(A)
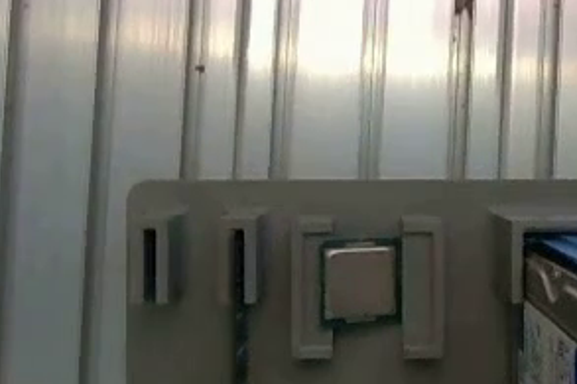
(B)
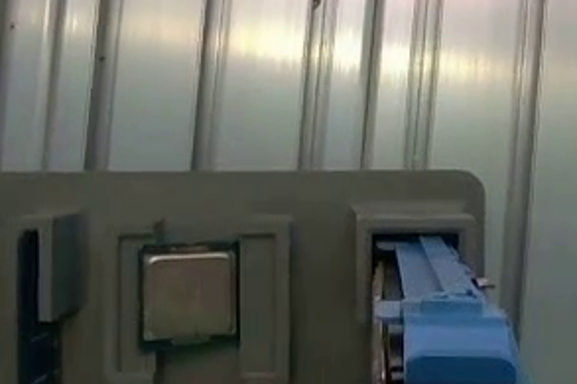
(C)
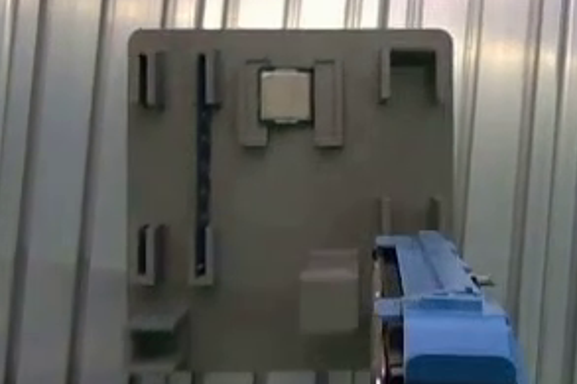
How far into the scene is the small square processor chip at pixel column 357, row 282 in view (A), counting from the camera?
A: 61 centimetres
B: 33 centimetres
B
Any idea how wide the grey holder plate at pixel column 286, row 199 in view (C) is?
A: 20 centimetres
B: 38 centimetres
A
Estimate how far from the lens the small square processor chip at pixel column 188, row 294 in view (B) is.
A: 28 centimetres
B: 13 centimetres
A
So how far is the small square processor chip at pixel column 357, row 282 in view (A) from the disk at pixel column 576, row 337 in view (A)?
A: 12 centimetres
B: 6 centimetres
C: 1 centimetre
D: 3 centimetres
A
